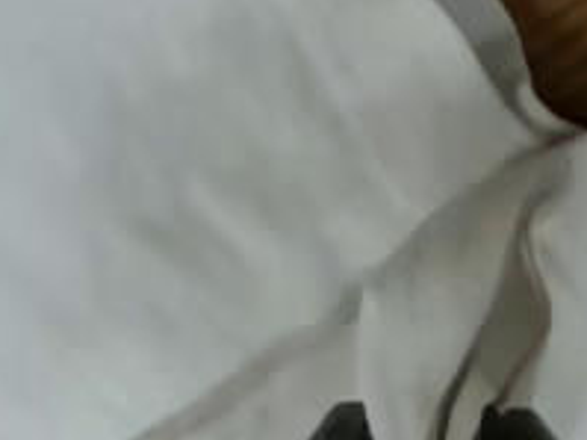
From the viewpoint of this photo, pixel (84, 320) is 0.199 meters away.
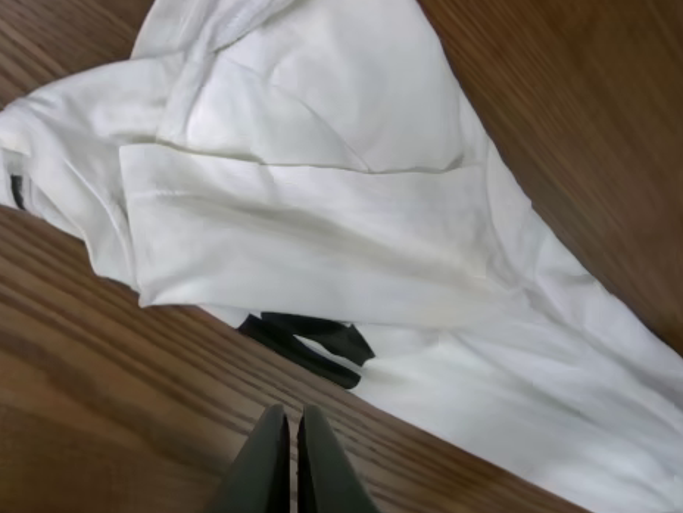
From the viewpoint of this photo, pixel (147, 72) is 0.183 meters away.
